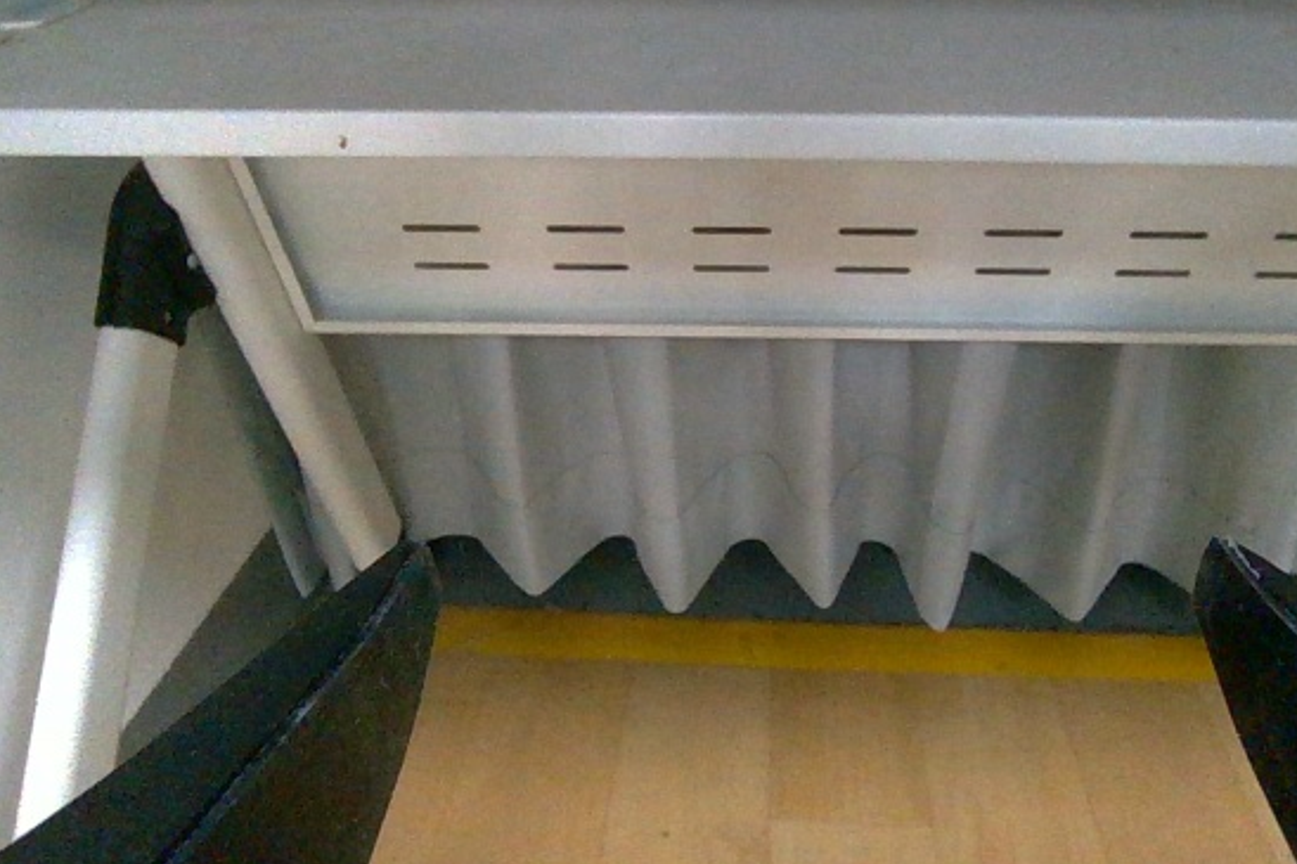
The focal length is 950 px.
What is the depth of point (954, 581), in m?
0.749
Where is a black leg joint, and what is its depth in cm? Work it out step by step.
Pixel: (147, 252)
Edge pixels: (104, 247), (198, 261)
Size in the image = √((198 − 104)² + (261 − 247)²) = 95 px
Real size ≈ 4.9 cm
Distance from the camera = focal length × real size ÷ size in the image = 950 × 4.9 ÷ 95 = 49.0 cm
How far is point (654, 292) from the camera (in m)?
0.615
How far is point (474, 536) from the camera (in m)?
0.794
